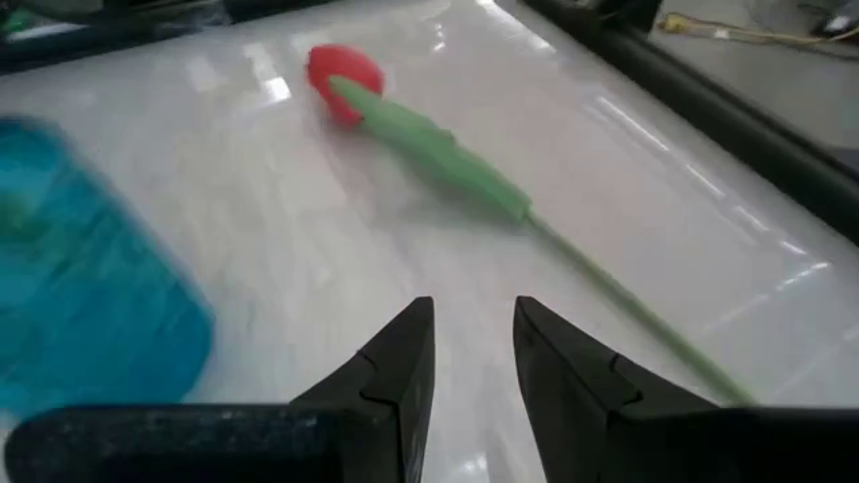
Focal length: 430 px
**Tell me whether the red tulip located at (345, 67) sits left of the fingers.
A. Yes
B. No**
A

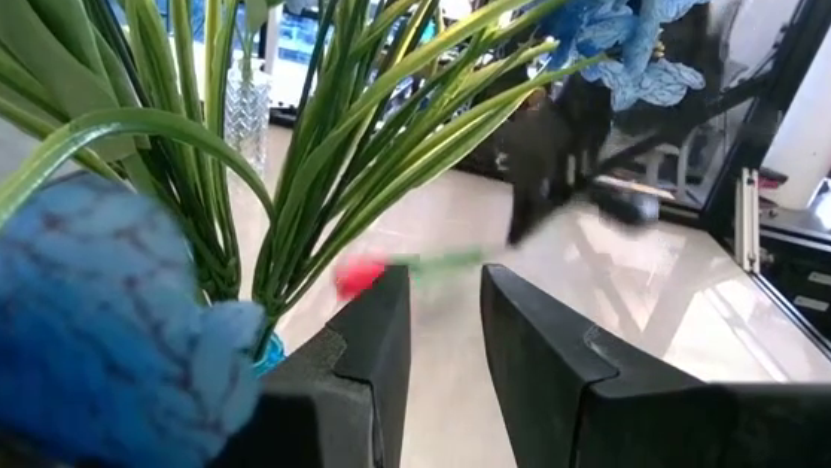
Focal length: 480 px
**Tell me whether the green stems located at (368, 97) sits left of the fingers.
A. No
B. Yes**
B

